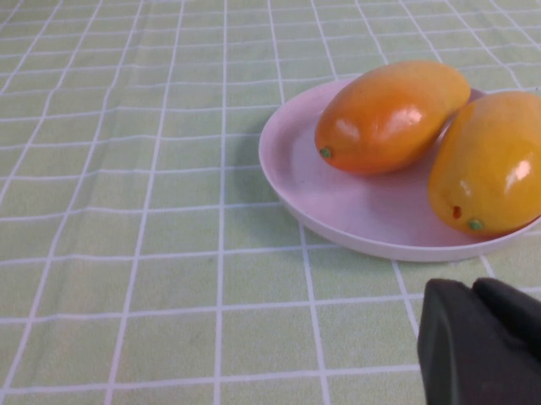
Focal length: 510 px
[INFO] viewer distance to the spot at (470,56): 18.0 inches
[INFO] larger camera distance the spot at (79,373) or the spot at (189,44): the spot at (189,44)
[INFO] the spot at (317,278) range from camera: 10.8 inches
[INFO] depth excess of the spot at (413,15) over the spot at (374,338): 11.1 inches
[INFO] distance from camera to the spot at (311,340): 9.7 inches
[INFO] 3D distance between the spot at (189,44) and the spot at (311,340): 13.7 inches
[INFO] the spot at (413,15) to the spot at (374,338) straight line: 15.7 inches
